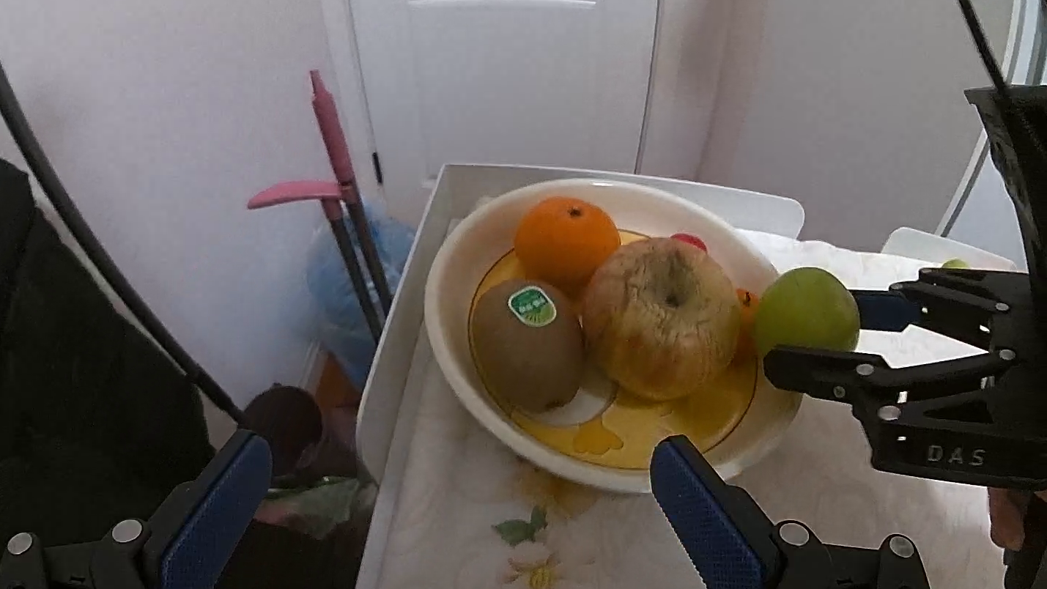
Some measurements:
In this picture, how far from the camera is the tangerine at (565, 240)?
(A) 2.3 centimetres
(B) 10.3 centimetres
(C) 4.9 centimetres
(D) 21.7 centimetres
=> D
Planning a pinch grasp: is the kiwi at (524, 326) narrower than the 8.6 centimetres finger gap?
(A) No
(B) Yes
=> B
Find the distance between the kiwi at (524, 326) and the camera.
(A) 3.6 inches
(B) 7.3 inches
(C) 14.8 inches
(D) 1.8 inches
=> B
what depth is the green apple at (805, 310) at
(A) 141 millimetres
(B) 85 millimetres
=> A
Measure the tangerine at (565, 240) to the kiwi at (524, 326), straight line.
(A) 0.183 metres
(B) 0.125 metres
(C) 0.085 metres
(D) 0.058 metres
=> D
